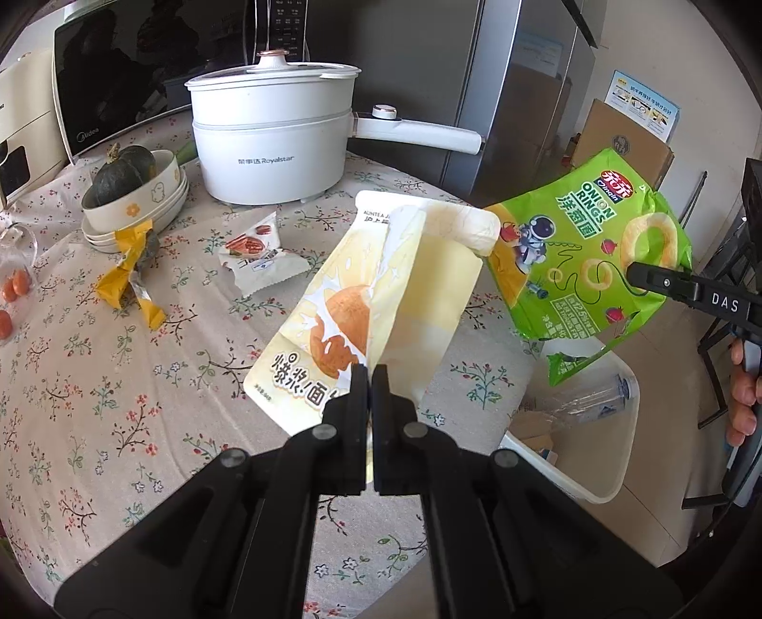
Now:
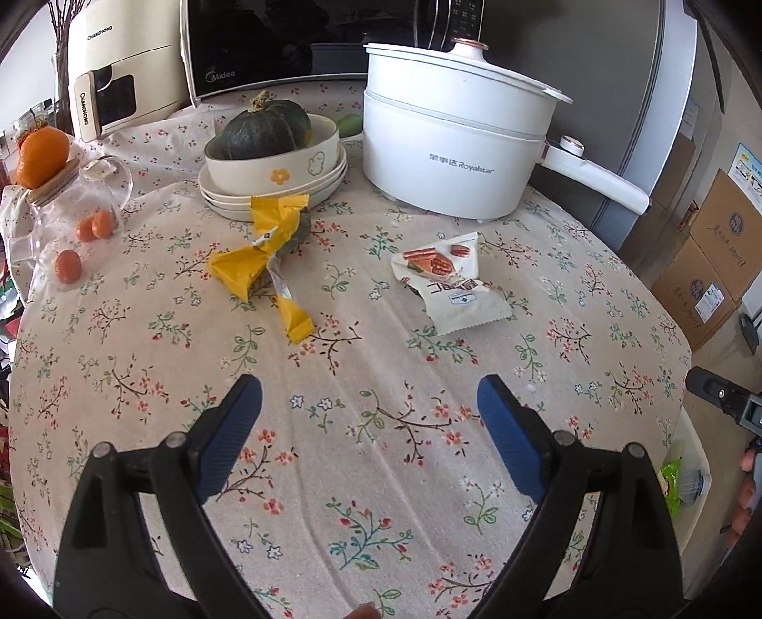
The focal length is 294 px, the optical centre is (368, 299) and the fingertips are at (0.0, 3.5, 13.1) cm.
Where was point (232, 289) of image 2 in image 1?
[112, 304]
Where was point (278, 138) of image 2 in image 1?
[128, 180]
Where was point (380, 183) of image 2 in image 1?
[214, 193]
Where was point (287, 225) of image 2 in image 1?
[137, 246]
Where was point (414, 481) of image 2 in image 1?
[241, 412]
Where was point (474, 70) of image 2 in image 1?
[256, 82]
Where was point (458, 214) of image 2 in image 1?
[279, 201]
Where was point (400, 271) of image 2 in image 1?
[223, 258]
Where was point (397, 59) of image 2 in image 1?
[205, 91]
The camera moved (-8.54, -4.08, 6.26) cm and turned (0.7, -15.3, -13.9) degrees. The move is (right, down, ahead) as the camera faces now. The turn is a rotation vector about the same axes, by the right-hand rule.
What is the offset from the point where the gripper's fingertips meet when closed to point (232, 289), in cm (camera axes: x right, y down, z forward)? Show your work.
Same point in image 1: (112, 304)
Lens distortion: too large to triangulate
Depth by eye ≈ 21.5 cm
Right of the camera ≈ -10.8 cm
Down from the camera ≈ -0.8 cm
Offset = (right, down, depth) − fingertips = (-10.8, -0.8, 21.5) − (0.0, 3.5, 13.1) = (-10.8, -4.3, 8.4) cm
Between the fingers? no
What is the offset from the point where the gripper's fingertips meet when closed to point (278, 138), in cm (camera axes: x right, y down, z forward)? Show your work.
Same point in image 1: (128, 180)
Lens distortion: too large to triangulate
Depth by eye ≈ 24.2 cm
Right of the camera ≈ -8.7 cm
Down from the camera ≈ -15.4 cm
Offset = (right, down, depth) − fingertips = (-8.7, -15.4, 24.2) − (0.0, 3.5, 13.1) = (-8.7, -18.9, 11.1) cm
Between the fingers? no
